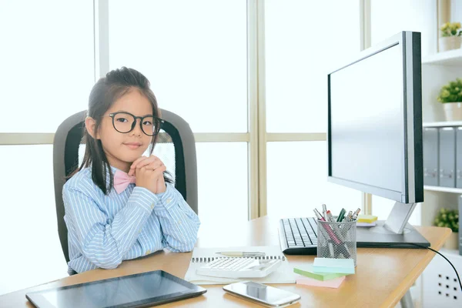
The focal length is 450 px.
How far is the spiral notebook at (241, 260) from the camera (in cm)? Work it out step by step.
Edge pixels: (184, 277), (295, 274)
True span across the line of sight ~ 23.8 cm
Span in the image = sqrt((295 - 184)**2 + (277 - 274)**2) = 111 px
Distance = focal length * true span / span in the image = 450 * 23.8 / 111 = 96.5 cm
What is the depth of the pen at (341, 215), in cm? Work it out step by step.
Edge pixels: (344, 208), (338, 222)
True span across the line of sight ~ 3.5 cm
Span in the image = sqrt((344 - 338)**2 + (222 - 208)**2) = 15 px
Distance = focal length * true span / span in the image = 450 * 3.5 / 15 = 105.0 cm
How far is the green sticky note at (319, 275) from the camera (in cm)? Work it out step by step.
Edge pixels: (293, 268), (345, 274)
True span across the line of sight ~ 10.3 cm
Span in the image = sqrt((345 - 293)**2 + (274 - 268)**2) = 52 px
Distance = focal length * true span / span in the image = 450 * 10.3 / 52 = 89.1 cm
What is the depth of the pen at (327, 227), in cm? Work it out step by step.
Edge pixels: (316, 208), (335, 243)
True span across the line of sight ~ 8.7 cm
Span in the image = sqrt((335 - 316)**2 + (243 - 208)**2) = 40 px
Distance = focal length * true span / span in the image = 450 * 8.7 / 40 = 97.9 cm
